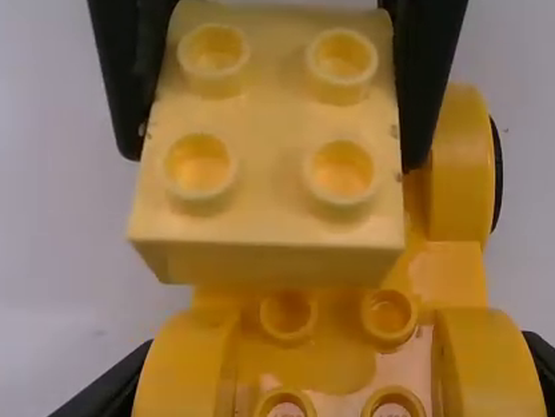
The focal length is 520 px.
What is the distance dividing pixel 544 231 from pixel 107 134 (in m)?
0.110

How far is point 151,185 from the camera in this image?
0.212ft

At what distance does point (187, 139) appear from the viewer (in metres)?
0.065

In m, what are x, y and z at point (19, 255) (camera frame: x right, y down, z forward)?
(-0.057, 0.010, 0.123)

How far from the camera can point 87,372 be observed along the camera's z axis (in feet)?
0.359

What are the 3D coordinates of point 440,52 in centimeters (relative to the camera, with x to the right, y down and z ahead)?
(2.1, -2.0, 6.3)

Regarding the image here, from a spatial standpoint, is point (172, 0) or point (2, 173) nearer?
point (172, 0)

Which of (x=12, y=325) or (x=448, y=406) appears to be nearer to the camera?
(x=448, y=406)

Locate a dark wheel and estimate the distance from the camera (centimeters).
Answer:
[498,177], 9.8 centimeters

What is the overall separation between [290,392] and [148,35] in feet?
0.178

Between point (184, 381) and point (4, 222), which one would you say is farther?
point (4, 222)

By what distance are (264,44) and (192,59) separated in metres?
0.010

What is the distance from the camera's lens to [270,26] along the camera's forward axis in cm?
7.3

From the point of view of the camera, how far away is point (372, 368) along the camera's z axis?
0.084 m

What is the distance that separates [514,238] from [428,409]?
2.03 inches

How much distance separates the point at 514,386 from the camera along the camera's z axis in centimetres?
6.9

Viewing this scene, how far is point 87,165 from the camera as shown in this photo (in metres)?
0.134

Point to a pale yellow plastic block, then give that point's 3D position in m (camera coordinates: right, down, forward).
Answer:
(278,116), at (0.000, -0.012, 0.067)

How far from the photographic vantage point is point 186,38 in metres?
0.070
